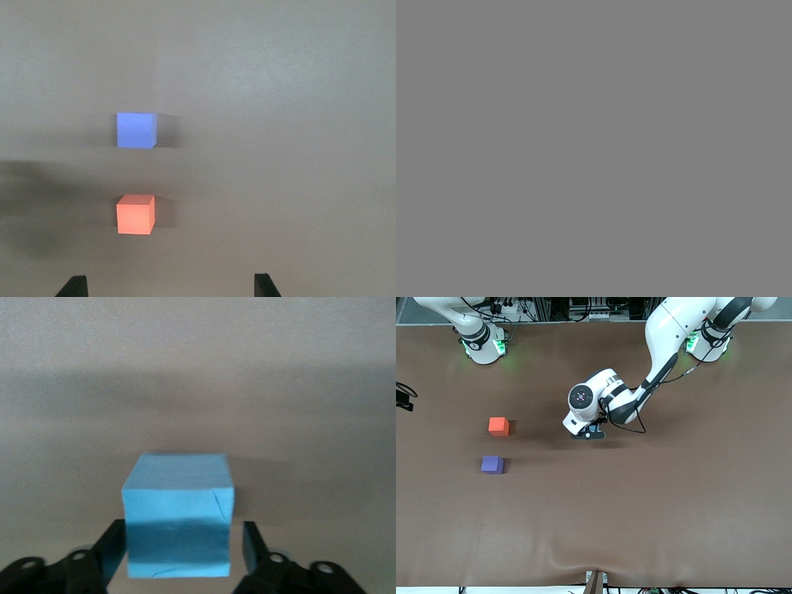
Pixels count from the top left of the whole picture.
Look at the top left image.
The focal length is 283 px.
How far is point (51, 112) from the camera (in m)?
0.550
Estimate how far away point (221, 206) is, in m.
0.585
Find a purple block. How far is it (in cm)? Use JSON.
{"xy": [136, 130], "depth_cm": 48.8}
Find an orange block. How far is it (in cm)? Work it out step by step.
Pixel: (136, 213)
Endpoints: (135, 195), (135, 234)
Size in pixels = 234 - 195 = 39 px
True size ≈ 7.9 cm
Distance = focal length × true size / size in pixels = 283 × 7.9 / 39 = 57.3 cm
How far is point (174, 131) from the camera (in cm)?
54.9
